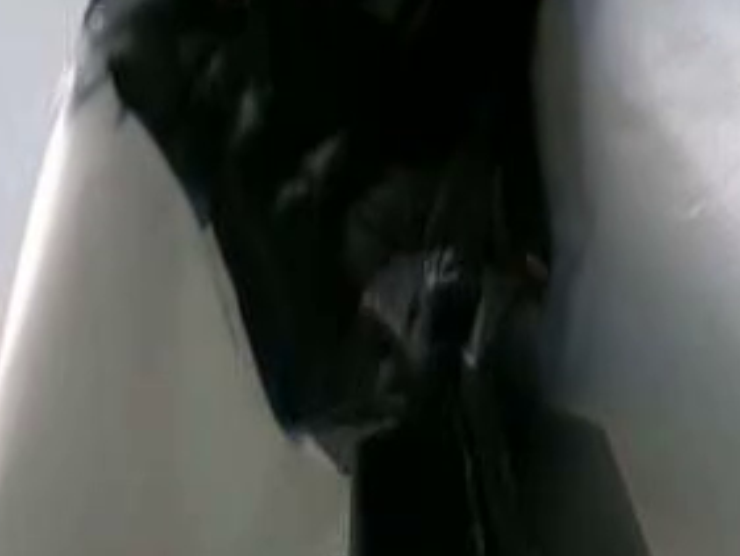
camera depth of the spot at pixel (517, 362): 11.7 centimetres
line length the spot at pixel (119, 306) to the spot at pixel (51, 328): 1.0 centimetres
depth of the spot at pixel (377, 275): 12.2 centimetres
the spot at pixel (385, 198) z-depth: 12.2 centimetres
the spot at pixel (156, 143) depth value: 12.7 centimetres
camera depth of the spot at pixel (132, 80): 12.3 centimetres
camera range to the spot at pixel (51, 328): 12.6 centimetres
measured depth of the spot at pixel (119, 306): 13.1 centimetres
